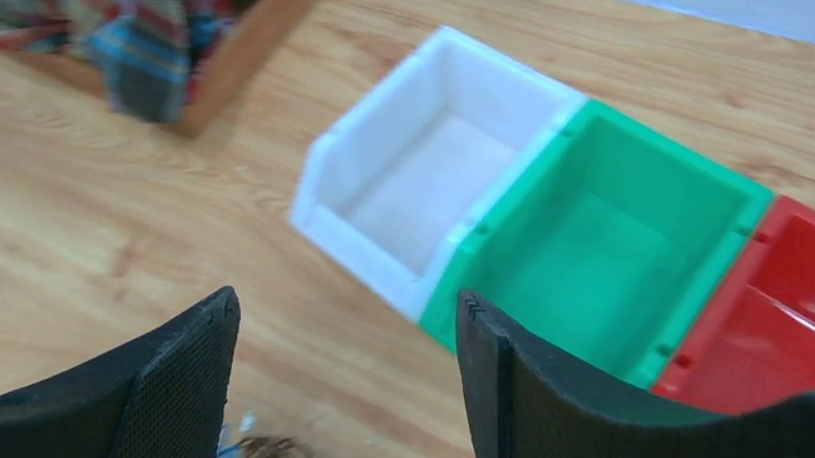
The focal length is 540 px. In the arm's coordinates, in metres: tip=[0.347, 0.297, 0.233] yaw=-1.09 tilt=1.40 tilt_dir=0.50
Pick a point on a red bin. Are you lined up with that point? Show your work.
Red bin: pixel (798, 331)
Spot straight below the gripper: (398, 439)
Offset right in the picture ≈ 0.258 m
Offset up in the picture ≈ 0.060 m
Picture right, in the arm's axes = (cos(yaw), sin(yaw)) = (cos(-1.09), sin(-1.09)) = (0.462, -0.887)
Picture up, in the arm's axes = (-sin(yaw), cos(yaw)) = (0.887, 0.462)
Move = offset right × picture right + offset up × picture up = 0.258 × (0.462, -0.887) + 0.060 × (0.887, 0.462) = (0.172, -0.201) m
New position = tip + move = (0.347, 0.297) + (0.172, -0.201) = (0.519, 0.096) m
Length of the move = √(0.172² + (-0.201)²) = 0.265 m
Lined up (within 0.02 m)? 0.265 ≥ 0.02, so no
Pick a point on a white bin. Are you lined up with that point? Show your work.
White bin: pixel (428, 149)
Spot straight below the gripper: (398, 439)
Offset right in the picture ≈ 0.031 m
Offset up in the picture ≈ 0.223 m
Picture right, in the arm's axes = (cos(yaw), sin(yaw)) = (cos(-1.09), sin(-1.09)) = (0.462, -0.887)
Picture up, in the arm's axes = (-sin(yaw), cos(yaw)) = (0.887, 0.462)
Move = offset right × picture right + offset up × picture up = 0.031 × (0.462, -0.887) + 0.223 × (0.887, 0.462) = (0.212, 0.076) m
New position = tip + move = (0.347, 0.297) + (0.212, 0.076) = (0.559, 0.373) m
Length of the move = √(0.212² + 0.076²) = 0.225 m
Lined up (within 0.02 m)? 0.225 ≥ 0.02, so no
